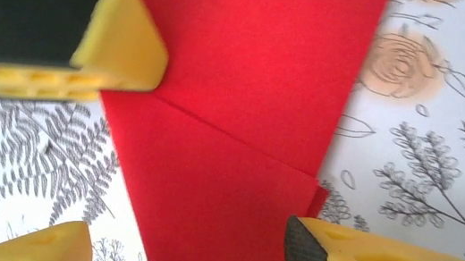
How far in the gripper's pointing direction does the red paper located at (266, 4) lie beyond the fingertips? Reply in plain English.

Still 3.6 in.

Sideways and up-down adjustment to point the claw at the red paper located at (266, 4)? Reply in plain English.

Shift 1.4 in to the right and 1.8 in up.

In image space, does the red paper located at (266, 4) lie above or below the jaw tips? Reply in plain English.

The red paper located at (266, 4) appears above the jaw tips in the image.

